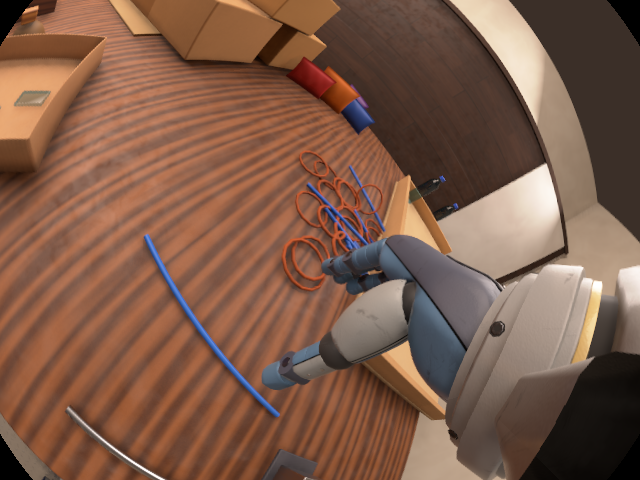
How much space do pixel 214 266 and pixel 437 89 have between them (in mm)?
1909

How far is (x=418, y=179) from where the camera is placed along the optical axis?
1.801 meters

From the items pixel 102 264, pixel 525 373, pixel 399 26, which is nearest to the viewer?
pixel 525 373

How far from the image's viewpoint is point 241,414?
0.263 metres

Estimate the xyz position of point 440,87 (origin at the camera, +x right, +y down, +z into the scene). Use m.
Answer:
(0.941, -1.191, 1.302)

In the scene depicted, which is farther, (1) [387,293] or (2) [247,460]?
(2) [247,460]

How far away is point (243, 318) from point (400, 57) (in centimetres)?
198.0

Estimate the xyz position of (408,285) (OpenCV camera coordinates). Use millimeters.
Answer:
(33, 17, 78)

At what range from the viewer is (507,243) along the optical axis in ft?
5.477

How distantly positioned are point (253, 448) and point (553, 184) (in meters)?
2.499

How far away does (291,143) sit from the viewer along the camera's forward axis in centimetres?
66.6

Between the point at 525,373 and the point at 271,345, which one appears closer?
the point at 525,373

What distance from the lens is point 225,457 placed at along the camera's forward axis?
205 millimetres

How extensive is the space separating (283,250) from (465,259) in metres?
2.173

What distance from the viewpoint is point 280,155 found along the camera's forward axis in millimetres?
600

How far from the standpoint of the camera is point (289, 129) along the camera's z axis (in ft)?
2.282

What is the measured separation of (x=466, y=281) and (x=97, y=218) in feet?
1.374

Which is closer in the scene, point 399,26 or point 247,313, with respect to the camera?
point 247,313

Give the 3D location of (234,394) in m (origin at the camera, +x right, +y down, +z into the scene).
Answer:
(-0.132, 0.238, 0.274)

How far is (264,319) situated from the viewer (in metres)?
0.373

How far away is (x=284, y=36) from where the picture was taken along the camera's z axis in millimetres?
687

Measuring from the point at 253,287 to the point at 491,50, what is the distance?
2141 mm

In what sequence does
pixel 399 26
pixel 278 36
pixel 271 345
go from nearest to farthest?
pixel 271 345 → pixel 278 36 → pixel 399 26
